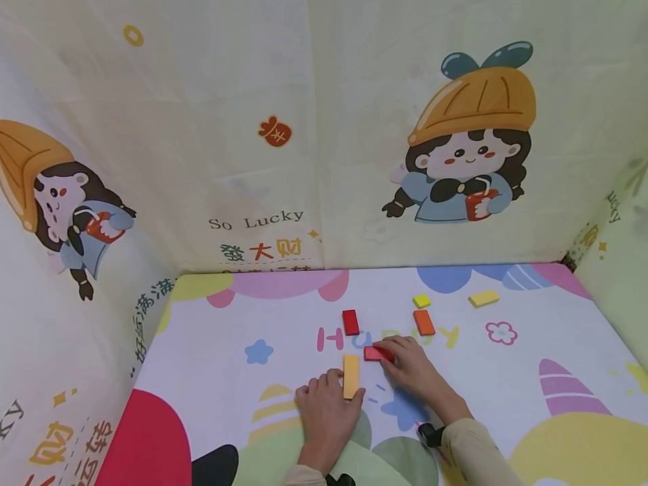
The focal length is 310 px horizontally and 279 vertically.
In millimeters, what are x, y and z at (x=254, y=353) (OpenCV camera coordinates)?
(-147, 263, 661)

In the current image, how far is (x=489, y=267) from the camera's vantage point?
0.79 metres

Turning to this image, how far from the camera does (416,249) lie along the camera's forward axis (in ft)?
2.52

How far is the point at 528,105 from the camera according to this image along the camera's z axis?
0.54 m

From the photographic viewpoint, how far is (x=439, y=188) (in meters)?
0.65

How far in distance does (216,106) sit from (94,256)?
0.45 m

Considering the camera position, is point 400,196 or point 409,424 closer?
point 409,424

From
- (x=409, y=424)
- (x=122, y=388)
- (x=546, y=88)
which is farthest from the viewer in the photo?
(x=122, y=388)

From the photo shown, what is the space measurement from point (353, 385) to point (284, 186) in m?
0.46

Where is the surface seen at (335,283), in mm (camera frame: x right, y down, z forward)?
(28, 113, 779)

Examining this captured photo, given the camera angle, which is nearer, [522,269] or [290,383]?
[290,383]

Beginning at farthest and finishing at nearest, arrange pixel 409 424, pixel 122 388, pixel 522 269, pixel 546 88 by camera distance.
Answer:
pixel 522 269 → pixel 122 388 → pixel 409 424 → pixel 546 88

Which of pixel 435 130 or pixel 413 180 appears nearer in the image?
pixel 435 130

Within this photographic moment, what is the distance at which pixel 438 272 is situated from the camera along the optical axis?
2.600 feet

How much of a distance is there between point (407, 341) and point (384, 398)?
0.12 meters

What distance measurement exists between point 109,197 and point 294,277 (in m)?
0.46

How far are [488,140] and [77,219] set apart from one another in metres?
0.82

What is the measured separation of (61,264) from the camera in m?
0.51

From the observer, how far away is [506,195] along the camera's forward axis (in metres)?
0.66

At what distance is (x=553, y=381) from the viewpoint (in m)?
0.59

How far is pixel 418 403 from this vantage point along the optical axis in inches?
22.69

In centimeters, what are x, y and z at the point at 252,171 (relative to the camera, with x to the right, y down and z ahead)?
(-13.8, -15.4, 59.6)

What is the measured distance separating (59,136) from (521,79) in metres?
0.80
